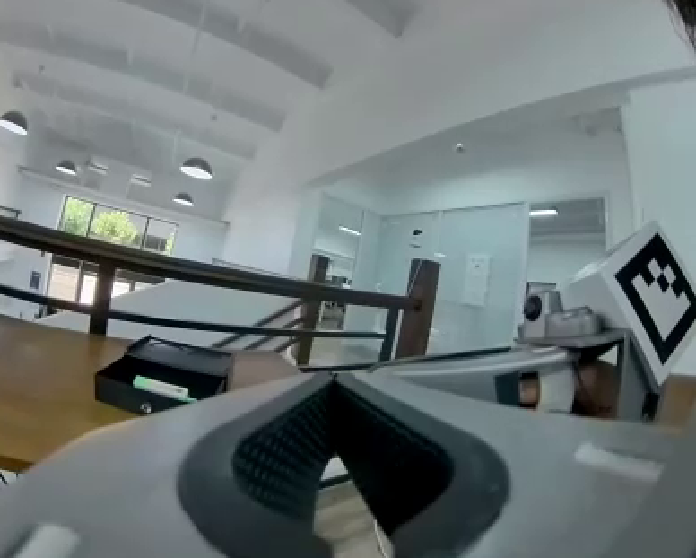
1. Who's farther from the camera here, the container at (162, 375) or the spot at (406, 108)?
spot at (406, 108)
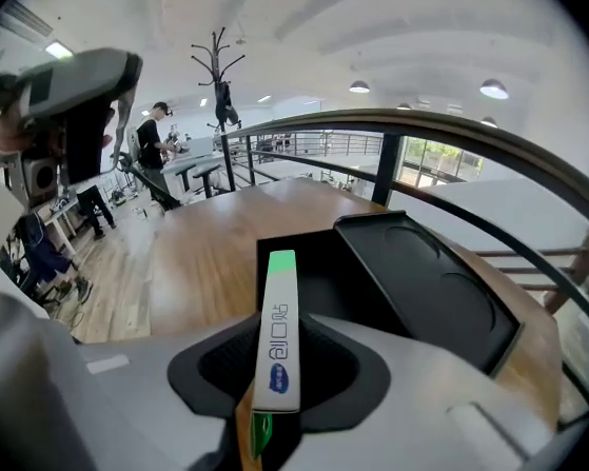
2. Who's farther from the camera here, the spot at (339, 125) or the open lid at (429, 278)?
spot at (339, 125)
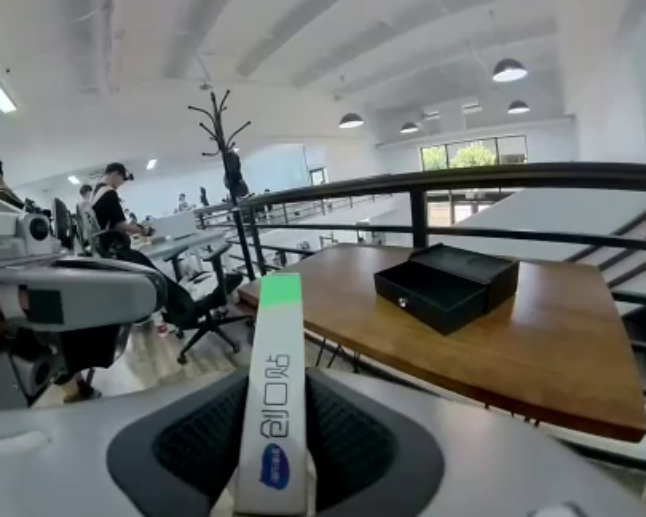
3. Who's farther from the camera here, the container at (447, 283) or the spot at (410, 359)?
container at (447, 283)
